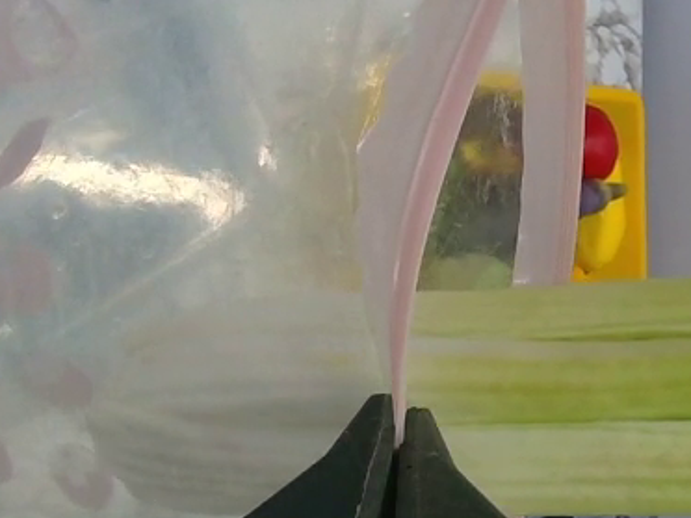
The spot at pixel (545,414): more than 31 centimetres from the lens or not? no
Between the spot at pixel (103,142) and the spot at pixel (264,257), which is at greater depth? spot at pixel (264,257)
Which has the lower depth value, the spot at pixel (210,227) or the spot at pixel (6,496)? spot at pixel (6,496)
